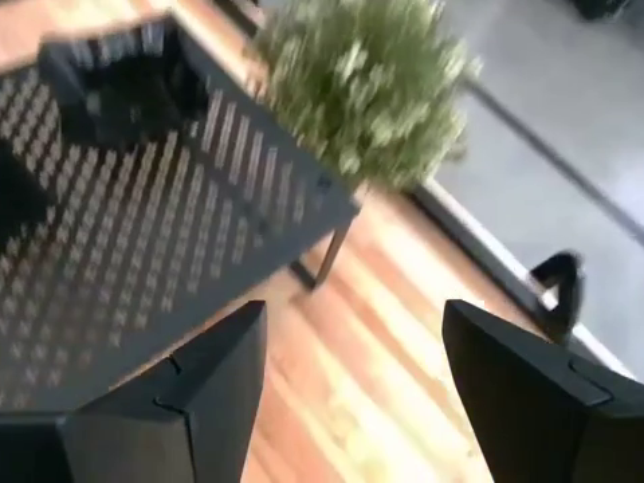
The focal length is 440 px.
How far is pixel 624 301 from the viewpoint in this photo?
150.0 cm

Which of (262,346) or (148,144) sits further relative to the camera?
(148,144)

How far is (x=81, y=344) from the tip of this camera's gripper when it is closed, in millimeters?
180

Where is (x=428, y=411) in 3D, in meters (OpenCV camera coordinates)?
(0.096, 0.152, 0.389)

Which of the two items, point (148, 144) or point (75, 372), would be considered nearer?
point (75, 372)

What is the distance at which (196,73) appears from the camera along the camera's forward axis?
275 millimetres

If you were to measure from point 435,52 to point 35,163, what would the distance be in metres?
0.285

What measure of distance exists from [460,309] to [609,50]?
8.972 ft

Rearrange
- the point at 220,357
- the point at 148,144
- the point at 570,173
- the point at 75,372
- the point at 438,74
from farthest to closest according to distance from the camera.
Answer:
1. the point at 570,173
2. the point at 438,74
3. the point at 148,144
4. the point at 75,372
5. the point at 220,357

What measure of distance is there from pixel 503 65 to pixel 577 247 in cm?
95.6

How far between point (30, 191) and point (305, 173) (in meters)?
0.168

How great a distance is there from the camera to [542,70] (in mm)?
2047

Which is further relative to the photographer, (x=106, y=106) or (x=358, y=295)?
(x=358, y=295)

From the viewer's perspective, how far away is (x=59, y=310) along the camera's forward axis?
0.229 metres

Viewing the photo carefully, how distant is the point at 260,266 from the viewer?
261 millimetres

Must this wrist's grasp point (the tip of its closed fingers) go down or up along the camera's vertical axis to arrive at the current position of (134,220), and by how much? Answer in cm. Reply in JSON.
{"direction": "up", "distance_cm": 3.1}

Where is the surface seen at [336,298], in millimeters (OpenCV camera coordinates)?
(14, 55, 424)

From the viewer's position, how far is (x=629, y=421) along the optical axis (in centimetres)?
5.1

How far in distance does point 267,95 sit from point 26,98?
0.544ft

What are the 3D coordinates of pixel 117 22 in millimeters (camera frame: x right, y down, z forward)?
(-259, -277, 544)

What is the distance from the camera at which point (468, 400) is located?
9.2 centimetres

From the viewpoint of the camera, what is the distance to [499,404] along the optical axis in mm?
80

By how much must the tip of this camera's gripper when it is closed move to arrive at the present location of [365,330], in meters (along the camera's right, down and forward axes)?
(0.031, 0.066, 0.305)

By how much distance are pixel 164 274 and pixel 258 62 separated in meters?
0.217

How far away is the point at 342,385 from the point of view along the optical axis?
0.387 m

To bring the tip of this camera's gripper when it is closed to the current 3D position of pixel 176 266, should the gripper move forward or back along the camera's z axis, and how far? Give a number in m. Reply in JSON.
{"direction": "forward", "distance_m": 0.142}

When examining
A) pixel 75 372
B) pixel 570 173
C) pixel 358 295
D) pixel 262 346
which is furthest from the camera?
pixel 570 173
